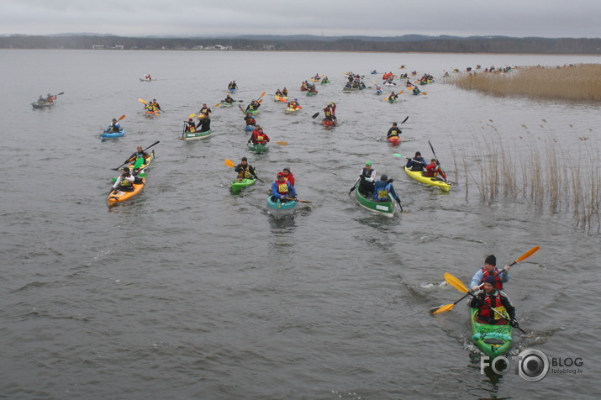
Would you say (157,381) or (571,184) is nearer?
(157,381)

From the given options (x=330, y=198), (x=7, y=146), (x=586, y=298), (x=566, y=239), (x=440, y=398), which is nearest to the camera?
(x=440, y=398)

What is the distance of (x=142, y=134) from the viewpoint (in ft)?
119

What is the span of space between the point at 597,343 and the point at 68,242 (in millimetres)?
15565

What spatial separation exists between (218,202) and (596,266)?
46.0 ft

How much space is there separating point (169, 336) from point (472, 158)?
22126 mm

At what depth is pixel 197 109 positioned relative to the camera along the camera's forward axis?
49.4 metres

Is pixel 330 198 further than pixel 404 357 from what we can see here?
Yes

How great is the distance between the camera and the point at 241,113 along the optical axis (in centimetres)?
4669

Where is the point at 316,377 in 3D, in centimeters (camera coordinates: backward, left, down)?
(-1073, -33, 368)

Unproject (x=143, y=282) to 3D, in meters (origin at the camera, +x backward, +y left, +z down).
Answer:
(-14.66, 4.45, 2.34)

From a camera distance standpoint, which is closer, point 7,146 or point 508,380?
point 508,380

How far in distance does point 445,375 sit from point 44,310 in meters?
9.78

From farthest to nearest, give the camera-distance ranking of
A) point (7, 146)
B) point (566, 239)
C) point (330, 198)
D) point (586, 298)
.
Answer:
point (7, 146) → point (330, 198) → point (566, 239) → point (586, 298)

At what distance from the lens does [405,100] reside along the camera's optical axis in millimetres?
59156

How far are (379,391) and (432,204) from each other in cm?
1235

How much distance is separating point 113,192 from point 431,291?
532 inches

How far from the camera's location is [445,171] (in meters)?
26.9

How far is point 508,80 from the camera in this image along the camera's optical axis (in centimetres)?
5400

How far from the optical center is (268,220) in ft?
64.4

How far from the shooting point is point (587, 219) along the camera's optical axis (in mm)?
19062

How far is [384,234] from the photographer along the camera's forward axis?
18.4m

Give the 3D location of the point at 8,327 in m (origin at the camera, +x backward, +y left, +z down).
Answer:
(-12.23, 6.89, 3.01)
